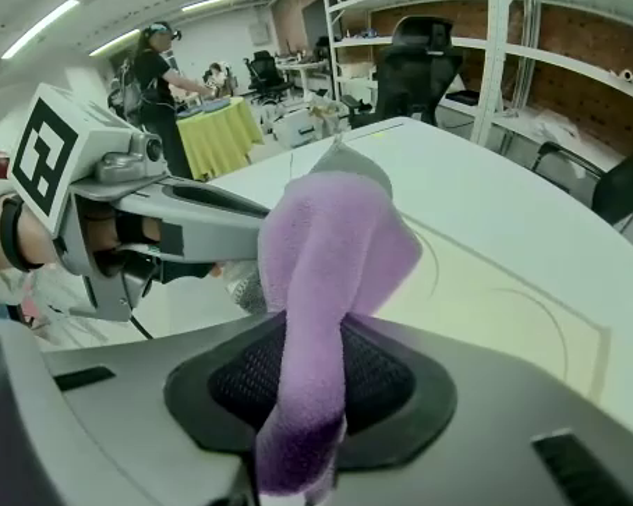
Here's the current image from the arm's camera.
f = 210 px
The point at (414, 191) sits 11.9 inches from the camera.
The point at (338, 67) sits 80.0 inches from the camera.
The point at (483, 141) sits 40.1 inches from the camera.
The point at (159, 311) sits 9.3 inches from the camera.
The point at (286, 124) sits 72.0 inches from the camera.
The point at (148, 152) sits 4.6 inches from the camera.
